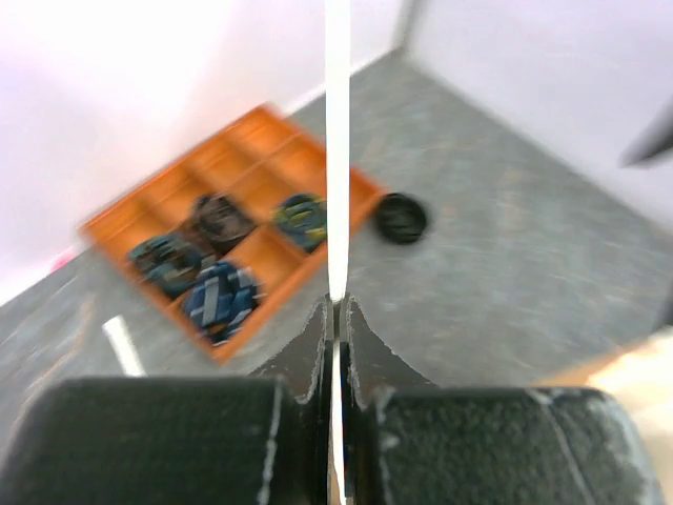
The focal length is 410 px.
> If I'm looking through this camera, how far away is the spot at (x=244, y=128) (centimetres)? Leave out the unit.
69.0
> Estimate depth: the spot at (x=248, y=397). (Unit: centimetres) Leave out the unit.
3.3
> what is distance of the spot at (x=18, y=378) to the camera
(Unit: centimetres) Leave out the unit.
49.4
> The spot at (x=551, y=37) is how far from the camera (centimetres)? Leave out the unit.
70.7
